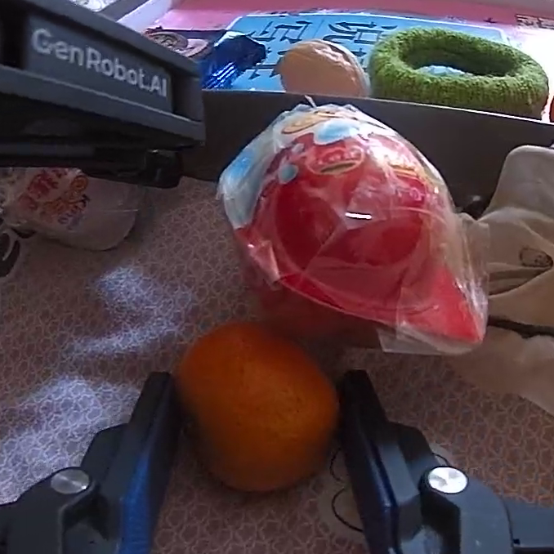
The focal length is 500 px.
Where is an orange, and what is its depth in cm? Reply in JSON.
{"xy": [256, 420], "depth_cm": 9.8}
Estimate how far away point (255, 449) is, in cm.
9.7
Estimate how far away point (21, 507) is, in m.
0.07
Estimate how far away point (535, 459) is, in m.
0.10
